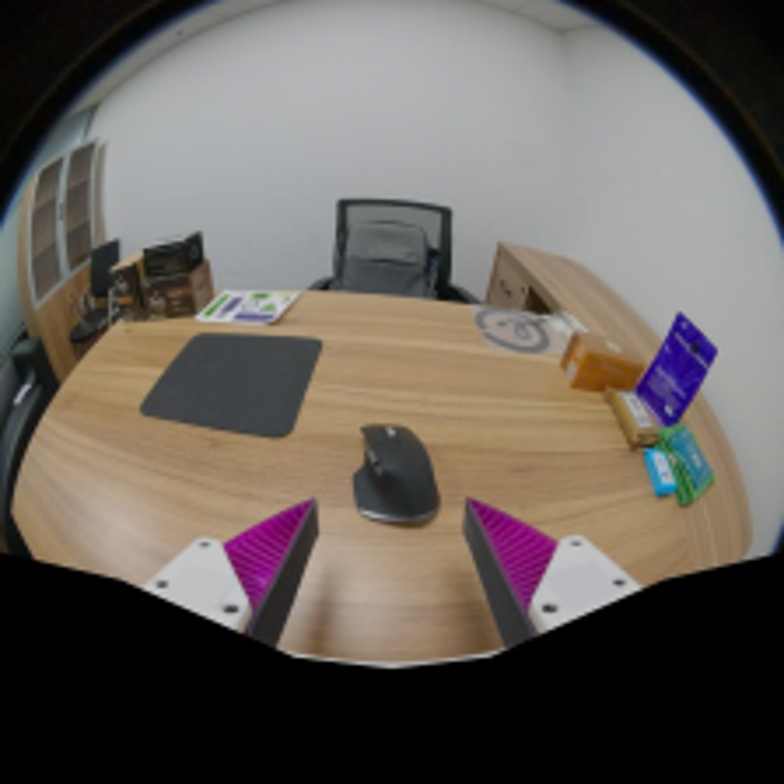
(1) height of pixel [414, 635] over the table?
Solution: 0 millimeters
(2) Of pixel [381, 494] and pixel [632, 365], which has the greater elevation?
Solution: pixel [632, 365]
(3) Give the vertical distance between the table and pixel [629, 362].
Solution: 72 millimeters
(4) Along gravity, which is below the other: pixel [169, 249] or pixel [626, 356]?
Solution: pixel [626, 356]
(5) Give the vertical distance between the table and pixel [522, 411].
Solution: 0 millimeters
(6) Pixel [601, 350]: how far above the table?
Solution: 76 millimeters
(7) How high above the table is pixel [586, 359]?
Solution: 59 millimeters
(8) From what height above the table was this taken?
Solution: 277 millimeters
